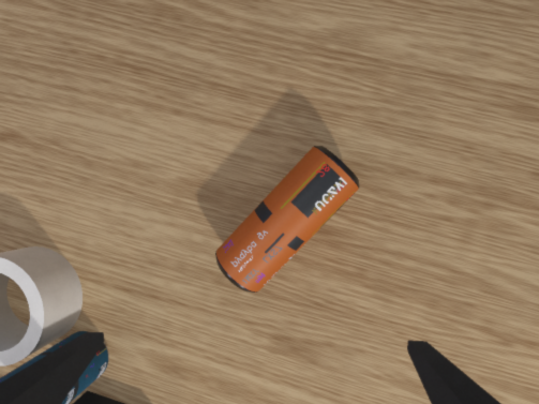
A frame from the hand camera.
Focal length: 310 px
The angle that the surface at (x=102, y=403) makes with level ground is 90°.
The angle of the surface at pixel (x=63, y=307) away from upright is 0°.
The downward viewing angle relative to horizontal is 82°.
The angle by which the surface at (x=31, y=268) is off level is 89°.
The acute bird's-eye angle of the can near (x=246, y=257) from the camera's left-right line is 47°.
